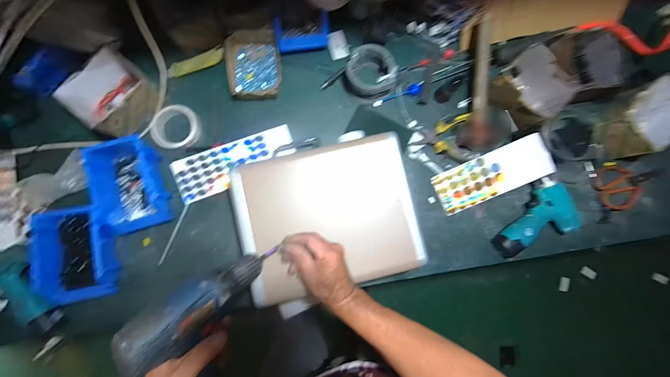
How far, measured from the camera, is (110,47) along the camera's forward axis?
1.863ft

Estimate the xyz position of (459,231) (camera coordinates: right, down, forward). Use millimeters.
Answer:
(293, 100, 678)

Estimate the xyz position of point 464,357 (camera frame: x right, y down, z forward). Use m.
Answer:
(0.162, 0.212, 0.362)

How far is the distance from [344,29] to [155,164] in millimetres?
535

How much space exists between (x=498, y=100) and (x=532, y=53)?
0.418 feet

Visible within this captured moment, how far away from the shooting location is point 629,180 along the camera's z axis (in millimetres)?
679

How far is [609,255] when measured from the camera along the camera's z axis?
1.623m

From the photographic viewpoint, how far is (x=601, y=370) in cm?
166.5

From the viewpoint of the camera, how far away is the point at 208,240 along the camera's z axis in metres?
0.649

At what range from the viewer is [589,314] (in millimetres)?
1607

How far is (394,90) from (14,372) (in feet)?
7.762

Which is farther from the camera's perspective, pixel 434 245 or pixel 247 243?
pixel 434 245

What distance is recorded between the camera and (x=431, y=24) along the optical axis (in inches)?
27.08

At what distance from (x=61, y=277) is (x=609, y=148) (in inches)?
48.00

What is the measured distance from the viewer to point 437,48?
697 mm

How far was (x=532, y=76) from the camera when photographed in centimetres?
66.0

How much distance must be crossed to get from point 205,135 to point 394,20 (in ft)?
1.683

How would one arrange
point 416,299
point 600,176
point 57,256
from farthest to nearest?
point 416,299
point 600,176
point 57,256

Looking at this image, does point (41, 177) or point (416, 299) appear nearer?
point (41, 177)

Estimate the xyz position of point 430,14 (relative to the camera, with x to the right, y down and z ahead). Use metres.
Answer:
(0.217, -0.395, 0.657)

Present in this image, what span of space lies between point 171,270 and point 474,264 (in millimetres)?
688

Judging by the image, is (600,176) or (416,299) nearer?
(600,176)

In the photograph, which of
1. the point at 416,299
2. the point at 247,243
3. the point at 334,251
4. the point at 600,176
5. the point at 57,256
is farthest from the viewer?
the point at 416,299
